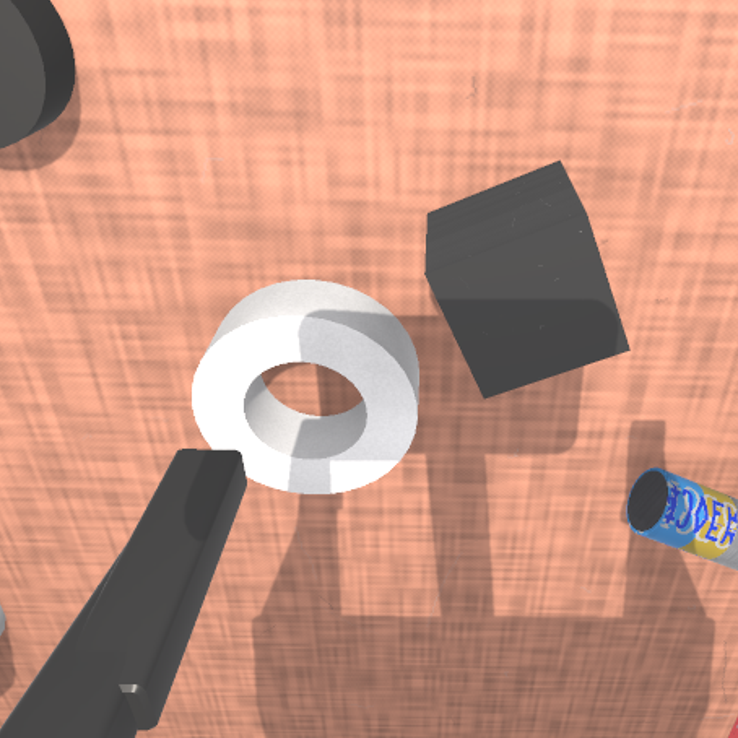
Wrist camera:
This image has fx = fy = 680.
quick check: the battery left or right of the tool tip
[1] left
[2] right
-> 2
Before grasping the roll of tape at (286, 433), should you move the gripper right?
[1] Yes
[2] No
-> 2
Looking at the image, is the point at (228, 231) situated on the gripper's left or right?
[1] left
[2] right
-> 1
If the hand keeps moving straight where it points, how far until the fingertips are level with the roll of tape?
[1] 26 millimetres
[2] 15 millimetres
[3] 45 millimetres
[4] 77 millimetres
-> 4
